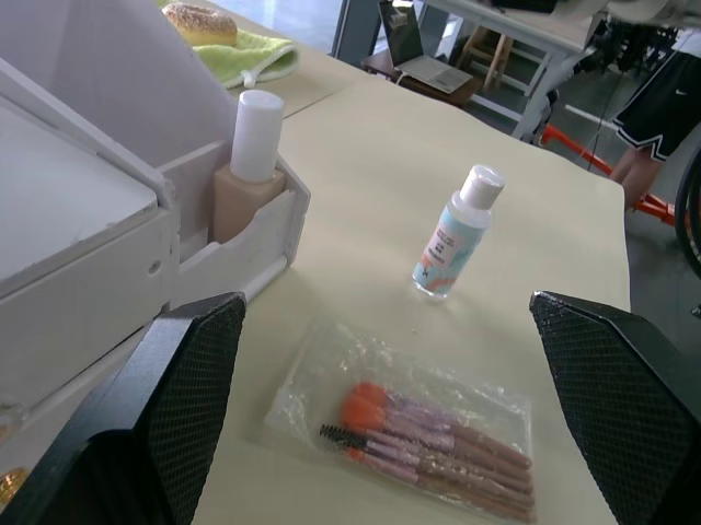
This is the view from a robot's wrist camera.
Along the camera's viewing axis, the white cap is 0.24 m out.
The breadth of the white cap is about 0.02 m.
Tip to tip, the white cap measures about 0.05 m.
